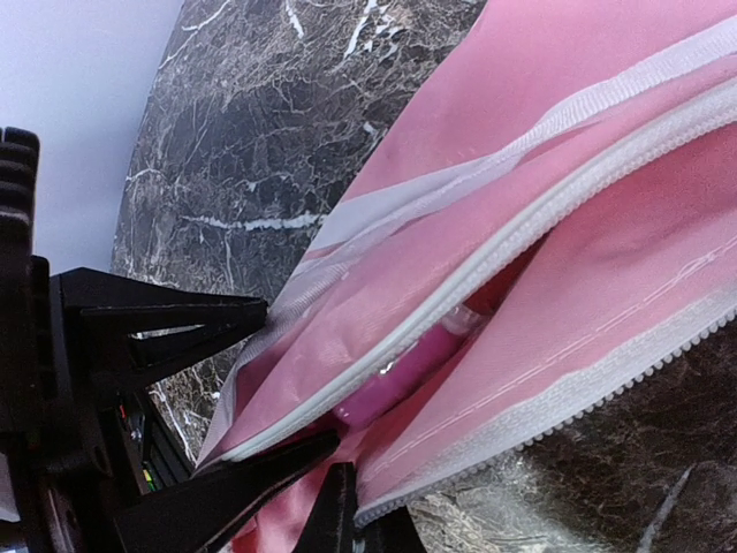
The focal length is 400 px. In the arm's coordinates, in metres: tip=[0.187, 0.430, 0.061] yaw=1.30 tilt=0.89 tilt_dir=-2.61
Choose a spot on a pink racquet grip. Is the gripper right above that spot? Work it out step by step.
Pink racquet grip: pixel (397, 380)
Going straight down, the gripper lands at: (453, 436)
Gap right in the picture ~ 0.001 m
Gap up in the picture ~ 0.024 m
Picture right, in the arm's axes = (cos(yaw), sin(yaw)) = (cos(1.30), sin(1.30)) = (0.267, 0.964)
Picture up, in the arm's axes = (-sin(yaw), cos(yaw)) = (-0.964, 0.267)
Move = gap right * picture right + gap up * picture up = 0.001 * (0.267, 0.964) + 0.024 * (-0.964, 0.267) = (-0.023, 0.007) m
Goal = tip + move = (0.187, 0.430) + (-0.023, 0.007) = (0.164, 0.437) m
Distance to move = sqrt((-0.023)**2 + 0.007**2) = 0.024 m
Lined up (within 0.02 m)? 0.024 >= 0.02, so no
